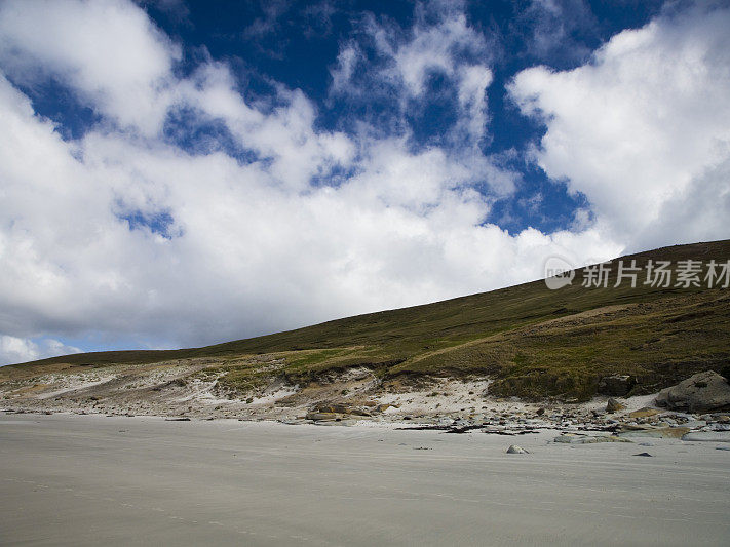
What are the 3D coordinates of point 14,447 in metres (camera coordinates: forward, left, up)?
(11.76, 10.02, -5.01)

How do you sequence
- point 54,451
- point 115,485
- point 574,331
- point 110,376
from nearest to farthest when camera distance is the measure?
point 115,485 → point 54,451 → point 574,331 → point 110,376

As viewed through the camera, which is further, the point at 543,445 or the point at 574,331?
the point at 574,331

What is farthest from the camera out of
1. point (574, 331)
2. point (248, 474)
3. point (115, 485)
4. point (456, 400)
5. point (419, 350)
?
point (419, 350)

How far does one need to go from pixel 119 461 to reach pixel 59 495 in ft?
13.8

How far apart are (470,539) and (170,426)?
21.6m

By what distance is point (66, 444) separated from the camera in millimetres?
12909

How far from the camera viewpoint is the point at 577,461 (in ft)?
28.3

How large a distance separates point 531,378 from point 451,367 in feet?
24.9

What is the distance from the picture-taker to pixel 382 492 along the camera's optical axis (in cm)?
602

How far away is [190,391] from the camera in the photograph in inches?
1802

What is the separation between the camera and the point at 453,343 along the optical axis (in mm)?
52745

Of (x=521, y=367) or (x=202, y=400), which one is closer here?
(x=521, y=367)

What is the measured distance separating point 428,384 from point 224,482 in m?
27.2

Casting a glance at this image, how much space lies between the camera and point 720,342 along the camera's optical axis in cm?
2548

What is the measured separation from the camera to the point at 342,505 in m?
5.19

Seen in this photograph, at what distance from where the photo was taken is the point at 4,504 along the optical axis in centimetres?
505

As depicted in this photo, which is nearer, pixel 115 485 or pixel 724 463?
pixel 115 485

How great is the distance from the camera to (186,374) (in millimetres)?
54834

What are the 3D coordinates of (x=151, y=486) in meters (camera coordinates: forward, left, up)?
(6.31, 3.27, -3.28)

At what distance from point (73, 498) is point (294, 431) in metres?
13.0

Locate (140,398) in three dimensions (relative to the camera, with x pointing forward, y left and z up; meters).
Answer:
(46.51, 25.37, -14.20)

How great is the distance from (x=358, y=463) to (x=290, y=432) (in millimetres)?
9170
